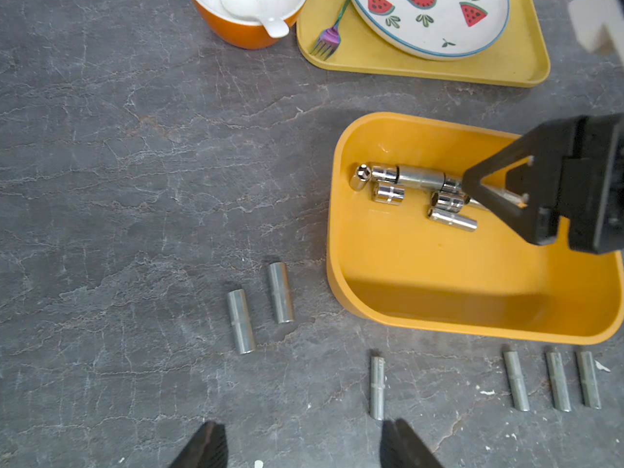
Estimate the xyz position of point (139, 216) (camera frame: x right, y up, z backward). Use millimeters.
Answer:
(-151, 14, -281)

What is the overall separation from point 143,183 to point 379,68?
0.869ft

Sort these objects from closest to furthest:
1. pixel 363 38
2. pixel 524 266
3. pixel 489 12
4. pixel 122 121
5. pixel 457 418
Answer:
pixel 457 418 → pixel 122 121 → pixel 524 266 → pixel 363 38 → pixel 489 12

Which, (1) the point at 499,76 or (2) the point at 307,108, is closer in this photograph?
(2) the point at 307,108

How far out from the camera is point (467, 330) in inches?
9.25

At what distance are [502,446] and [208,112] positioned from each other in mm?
391

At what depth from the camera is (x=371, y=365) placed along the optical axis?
0.274 metres

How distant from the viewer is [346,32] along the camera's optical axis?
1.249 ft

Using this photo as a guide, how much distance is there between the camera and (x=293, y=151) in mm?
327

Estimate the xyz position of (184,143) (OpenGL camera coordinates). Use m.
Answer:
(-0.121, 0.080, -0.309)

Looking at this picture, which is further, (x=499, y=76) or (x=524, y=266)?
(x=499, y=76)

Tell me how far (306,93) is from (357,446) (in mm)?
316

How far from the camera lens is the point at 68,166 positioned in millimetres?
283

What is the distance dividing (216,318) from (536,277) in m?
0.311

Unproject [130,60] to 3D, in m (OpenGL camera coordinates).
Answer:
(-0.181, 0.160, -0.326)

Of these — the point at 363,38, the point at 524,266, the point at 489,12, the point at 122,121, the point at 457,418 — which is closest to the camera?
the point at 457,418

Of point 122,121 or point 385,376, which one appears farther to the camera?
point 122,121

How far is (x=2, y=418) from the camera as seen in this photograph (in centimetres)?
22.0

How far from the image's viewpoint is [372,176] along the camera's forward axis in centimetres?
31.3

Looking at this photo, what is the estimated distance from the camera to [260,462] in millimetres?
240

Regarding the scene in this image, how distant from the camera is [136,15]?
0.344m

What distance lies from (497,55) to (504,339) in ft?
1.039

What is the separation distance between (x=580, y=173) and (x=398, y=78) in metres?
0.246
